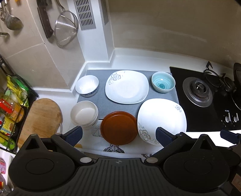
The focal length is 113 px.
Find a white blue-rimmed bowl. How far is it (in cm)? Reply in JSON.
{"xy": [87, 87], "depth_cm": 53.3}
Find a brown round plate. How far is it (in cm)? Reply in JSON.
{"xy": [119, 128], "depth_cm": 44.1}
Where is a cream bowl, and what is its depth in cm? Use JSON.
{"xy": [84, 115], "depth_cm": 48.3}
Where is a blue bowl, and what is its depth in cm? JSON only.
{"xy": [163, 82], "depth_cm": 55.1}
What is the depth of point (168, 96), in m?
0.509
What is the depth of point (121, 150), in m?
0.393
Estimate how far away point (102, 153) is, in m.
0.387
